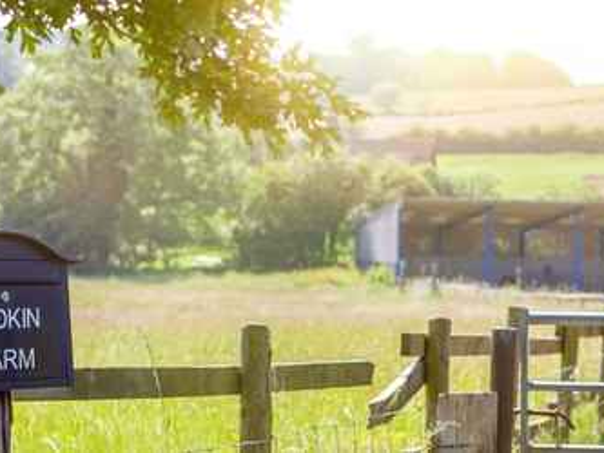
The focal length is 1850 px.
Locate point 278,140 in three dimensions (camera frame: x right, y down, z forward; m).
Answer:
(-0.10, -0.37, 7.87)

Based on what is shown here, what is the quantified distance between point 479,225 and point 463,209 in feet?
15.8

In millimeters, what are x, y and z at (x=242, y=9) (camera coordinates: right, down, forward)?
(-239, -864, 7386)

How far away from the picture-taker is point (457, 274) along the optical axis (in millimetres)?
59262

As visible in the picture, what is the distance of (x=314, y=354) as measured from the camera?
55.5 feet

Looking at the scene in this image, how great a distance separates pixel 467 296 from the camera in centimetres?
4398

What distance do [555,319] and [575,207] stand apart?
44820 millimetres

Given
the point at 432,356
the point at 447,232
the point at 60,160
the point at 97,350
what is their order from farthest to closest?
1. the point at 60,160
2. the point at 447,232
3. the point at 97,350
4. the point at 432,356

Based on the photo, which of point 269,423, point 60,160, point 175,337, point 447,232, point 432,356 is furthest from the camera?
point 60,160

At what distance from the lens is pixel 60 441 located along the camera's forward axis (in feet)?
26.7

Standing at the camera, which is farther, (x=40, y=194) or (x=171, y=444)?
(x=40, y=194)

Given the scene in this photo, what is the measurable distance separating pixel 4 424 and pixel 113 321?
21.2 meters

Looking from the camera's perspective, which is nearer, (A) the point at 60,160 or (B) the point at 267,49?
(B) the point at 267,49

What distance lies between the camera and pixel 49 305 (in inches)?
184

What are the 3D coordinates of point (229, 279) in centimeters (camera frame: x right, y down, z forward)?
(-267, 197, 6831)

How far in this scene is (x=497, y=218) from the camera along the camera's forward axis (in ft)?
189

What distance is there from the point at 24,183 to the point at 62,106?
3.72 m

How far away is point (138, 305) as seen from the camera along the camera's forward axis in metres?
37.3

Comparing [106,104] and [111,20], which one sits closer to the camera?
[111,20]

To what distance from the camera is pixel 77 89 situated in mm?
79539

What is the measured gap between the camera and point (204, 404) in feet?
33.7

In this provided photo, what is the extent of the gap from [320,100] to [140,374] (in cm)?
232

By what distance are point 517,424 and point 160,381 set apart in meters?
3.72
